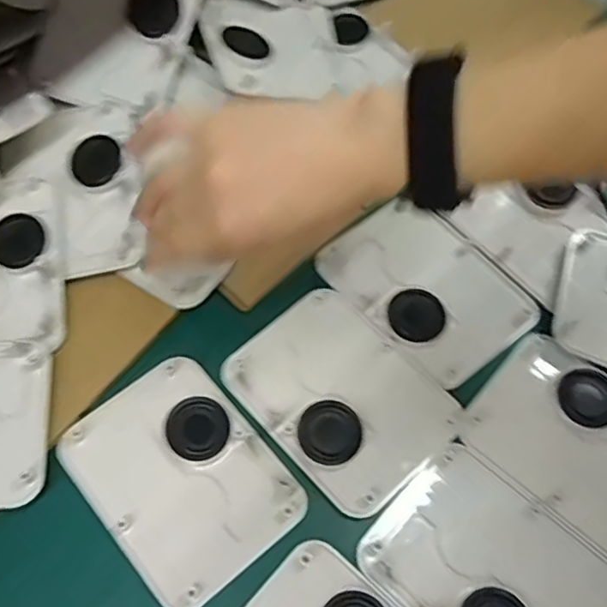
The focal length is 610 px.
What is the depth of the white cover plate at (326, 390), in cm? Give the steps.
Edges: (267, 325), (413, 474)
True size ≈ 12.6 cm
Size in the image = √((413 − 267)² + (474 − 325)²) = 209 px
Depth = focal length × true size ÷ size in the image = 610 × 12.6 ÷ 209 = 36.8 cm
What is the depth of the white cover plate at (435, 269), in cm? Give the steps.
Edges: (355, 224), (500, 353)
True size ≈ 12.9 cm
Size in the image = √((500 − 355)² + (353 − 224)²) = 194 px
Depth = focal length × true size ÷ size in the image = 610 × 12.9 ÷ 194 = 40.6 cm
